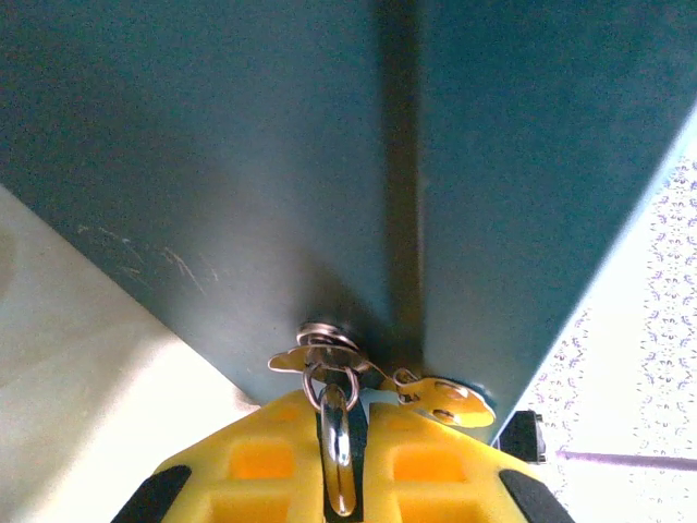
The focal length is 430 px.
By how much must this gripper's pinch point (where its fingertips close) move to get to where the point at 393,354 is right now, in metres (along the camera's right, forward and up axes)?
(0.009, -0.015, 0.018)

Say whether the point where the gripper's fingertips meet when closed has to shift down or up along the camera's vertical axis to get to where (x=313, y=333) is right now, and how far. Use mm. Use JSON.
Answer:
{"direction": "up", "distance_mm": 22}

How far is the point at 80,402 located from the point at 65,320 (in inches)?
0.68

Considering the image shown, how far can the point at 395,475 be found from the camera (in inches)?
2.75

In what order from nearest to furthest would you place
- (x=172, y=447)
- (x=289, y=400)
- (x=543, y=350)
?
(x=543, y=350)
(x=289, y=400)
(x=172, y=447)

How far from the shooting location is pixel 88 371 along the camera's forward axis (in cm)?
8.1

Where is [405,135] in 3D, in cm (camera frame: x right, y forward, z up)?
(0.6, 4.0, 1.2)

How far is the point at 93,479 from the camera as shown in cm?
8.6

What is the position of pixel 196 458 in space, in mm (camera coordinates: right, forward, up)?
(-22, 66, -30)

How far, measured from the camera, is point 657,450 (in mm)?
565

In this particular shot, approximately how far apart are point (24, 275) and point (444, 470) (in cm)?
7.4

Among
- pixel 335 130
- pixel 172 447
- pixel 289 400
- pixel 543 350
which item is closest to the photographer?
pixel 335 130

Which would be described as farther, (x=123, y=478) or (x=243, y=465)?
(x=123, y=478)

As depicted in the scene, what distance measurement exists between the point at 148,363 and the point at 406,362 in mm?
59

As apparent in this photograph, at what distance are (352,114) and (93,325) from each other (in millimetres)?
68

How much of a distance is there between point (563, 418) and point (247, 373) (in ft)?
2.043

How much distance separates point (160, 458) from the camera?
0.106 metres

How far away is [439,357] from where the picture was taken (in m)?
0.074

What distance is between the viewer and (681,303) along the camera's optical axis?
1.981 feet

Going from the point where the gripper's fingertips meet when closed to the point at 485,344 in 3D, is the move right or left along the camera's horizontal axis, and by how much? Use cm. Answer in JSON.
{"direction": "right", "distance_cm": 2.1}

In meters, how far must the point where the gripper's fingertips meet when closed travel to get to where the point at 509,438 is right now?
0.132

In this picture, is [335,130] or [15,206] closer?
[335,130]

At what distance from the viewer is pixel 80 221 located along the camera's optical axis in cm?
6.8

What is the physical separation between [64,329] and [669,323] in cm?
74.0

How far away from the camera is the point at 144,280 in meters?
0.081

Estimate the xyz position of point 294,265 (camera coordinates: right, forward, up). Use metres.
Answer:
(-0.007, 0.064, 0.000)

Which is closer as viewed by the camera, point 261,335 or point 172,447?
point 261,335
